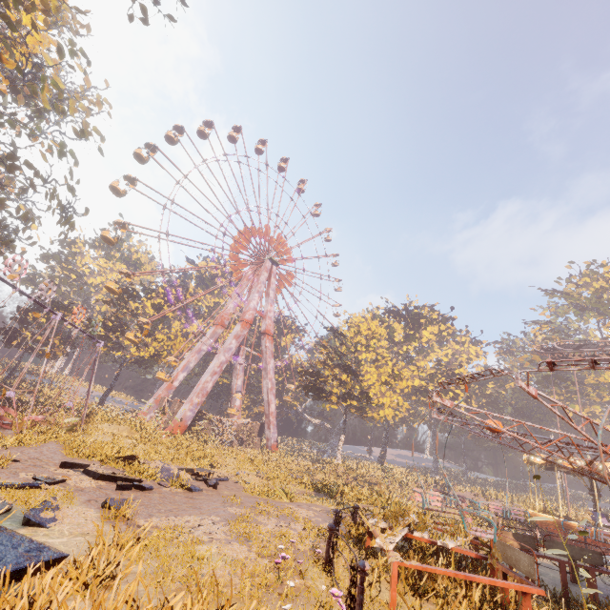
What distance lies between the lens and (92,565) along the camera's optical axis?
13.9 feet

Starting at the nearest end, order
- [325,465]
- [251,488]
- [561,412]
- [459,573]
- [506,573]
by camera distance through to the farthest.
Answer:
[459,573] < [506,573] < [251,488] < [325,465] < [561,412]

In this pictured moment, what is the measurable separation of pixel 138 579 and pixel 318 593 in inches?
106

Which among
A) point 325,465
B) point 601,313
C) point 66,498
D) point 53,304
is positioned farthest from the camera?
point 601,313

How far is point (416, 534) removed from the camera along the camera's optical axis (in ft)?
23.5

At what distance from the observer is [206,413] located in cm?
3644

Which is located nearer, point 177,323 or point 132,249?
point 177,323

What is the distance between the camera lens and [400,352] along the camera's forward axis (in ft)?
176

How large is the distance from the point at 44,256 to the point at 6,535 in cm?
8213

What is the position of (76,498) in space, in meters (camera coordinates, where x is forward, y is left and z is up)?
(7.34, 5.49, -4.64)

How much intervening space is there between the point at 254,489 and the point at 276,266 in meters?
39.6

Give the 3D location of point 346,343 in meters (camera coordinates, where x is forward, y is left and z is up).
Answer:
(39.44, -5.36, -4.99)

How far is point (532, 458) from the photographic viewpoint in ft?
73.6

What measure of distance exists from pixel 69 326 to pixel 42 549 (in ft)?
280

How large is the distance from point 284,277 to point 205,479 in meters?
42.2

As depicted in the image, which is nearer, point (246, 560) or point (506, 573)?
point (246, 560)

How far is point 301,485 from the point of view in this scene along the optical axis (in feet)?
55.6

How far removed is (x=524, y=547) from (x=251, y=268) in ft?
146

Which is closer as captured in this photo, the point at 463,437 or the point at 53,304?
the point at 53,304

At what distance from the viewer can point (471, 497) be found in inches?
1497

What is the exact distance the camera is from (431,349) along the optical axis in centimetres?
7219

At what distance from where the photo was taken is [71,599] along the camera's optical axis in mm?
3824

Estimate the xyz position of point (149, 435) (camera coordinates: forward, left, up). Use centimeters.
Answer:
(2344, 1198, -1000)
